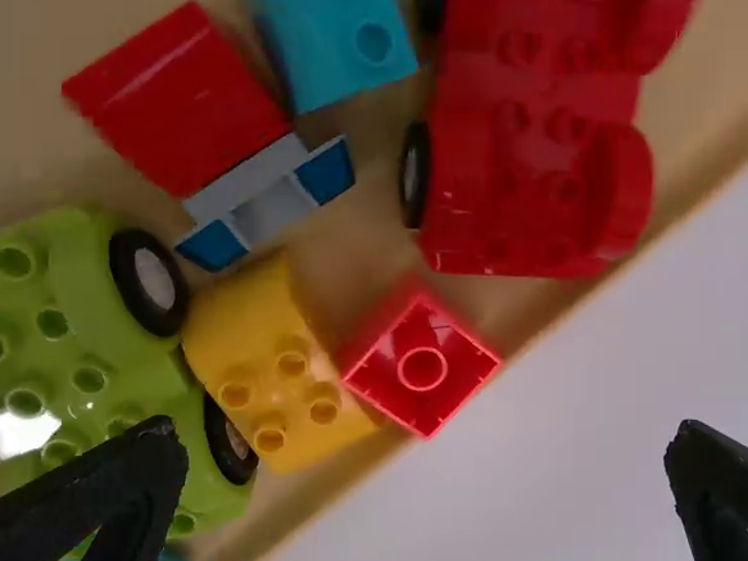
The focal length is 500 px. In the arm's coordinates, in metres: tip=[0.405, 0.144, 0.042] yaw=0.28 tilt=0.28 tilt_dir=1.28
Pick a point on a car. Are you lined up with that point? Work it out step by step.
Car: at (526, 171)
Going straight down, the gripper lands at: (398, 355)
Error right in the picture ≈ 0.031 m
Error up in the picture ≈ 0.050 m
Picture right, in the arm's axes = (cos(yaw), sin(yaw)) = (cos(0.28), sin(0.28)) = (0.961, 0.276)
Picture up, in the arm's axes = (-sin(yaw), cos(yaw)) = (-0.276, 0.961)
Move = error right × picture right + error up × picture up = 0.031 × (0.961, 0.276) + 0.050 × (-0.276, 0.961) = (0.016, 0.057) m
New position = tip + move = (0.405, 0.144) + (0.016, 0.057) = (0.421, 0.201) m
Distance to move = √(0.016² + 0.057²) = 0.059 m
Lined up (within 0.02 m)? 0.059 ≥ 0.02, so no
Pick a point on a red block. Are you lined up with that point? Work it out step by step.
Red block: at (175, 99)
Going straight down, the gripper lands at: (398, 355)
Error right in the picture ≈ -0.049 m
Error up in the picture ≈ 0.066 m
Picture right, in the arm's axes = (cos(yaw), sin(yaw)) = (cos(0.28), sin(0.28)) = (0.961, 0.276)
Picture up, in the arm's axes = (-sin(yaw), cos(yaw)) = (-0.276, 0.961)
Move = error right × picture right + error up × picture up = -0.049 × (0.961, 0.276) + 0.066 × (-0.276, 0.961) = (-0.065, 0.050) m
New position = tip + move = (0.405, 0.144) + (-0.065, 0.050) = (0.340, 0.194) m
Distance to move = √((-0.065)² + 0.050²) = 0.082 m
Lined up (within 0.02 m)? 0.082 ≥ 0.02, so no
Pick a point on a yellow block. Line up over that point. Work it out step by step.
Yellow block: at (252, 349)
Going straight down, the gripper lands at: (398, 355)
Error right in the picture ≈ -0.038 m
Error up in the picture ≈ 0.004 m
Picture right, in the arm's axes = (cos(yaw), sin(yaw)) = (cos(0.28), sin(0.28)) = (0.961, 0.276)
Picture up, in the arm's axes = (-sin(yaw), cos(yaw)) = (-0.276, 0.961)
Move = error right × picture right + error up × picture up = -0.038 × (0.961, 0.276) + 0.004 × (-0.276, 0.961) = (-0.038, -0.007) m
New position = tip + move = (0.405, 0.144) + (-0.038, -0.007) = (0.367, 0.137) m
Distance to move = √((-0.038)² + (-0.007)²) = 0.039 m
Lined up before the move (within 0.02 m)? 0.039 ≥ 0.02, so no
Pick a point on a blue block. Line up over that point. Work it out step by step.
Blue block: at (326, 16)
Going straight down, the gripper lands at: (398, 355)
Error right in the picture ≈ -0.016 m
Error up in the picture ≈ 0.083 m
Picture right, in the arm's axes = (cos(yaw), sin(yaw)) = (cos(0.28), sin(0.28)) = (0.961, 0.276)
Picture up, in the arm's axes = (-sin(yaw), cos(yaw)) = (-0.276, 0.961)
Move = error right × picture right + error up × picture up = -0.016 × (0.961, 0.276) + 0.083 × (-0.276, 0.961) = (-0.038, 0.075) m
New position = tip + move = (0.405, 0.144) + (-0.038, 0.075) = (0.367, 0.219) m
Distance to move = √((-0.038)² + 0.075²) = 0.084 m
Lined up before the move (within 0.02 m)? 0.084 ≥ 0.02, so no
